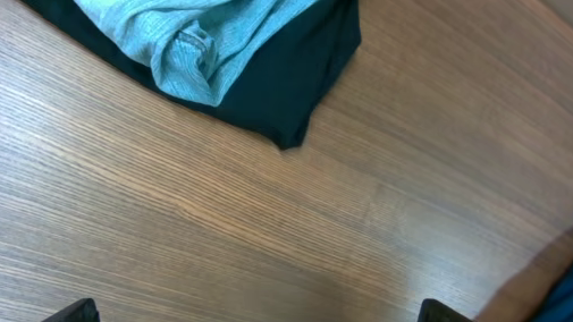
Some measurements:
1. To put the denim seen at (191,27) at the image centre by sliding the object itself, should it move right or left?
Right
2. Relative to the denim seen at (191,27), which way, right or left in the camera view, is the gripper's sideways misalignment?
Right
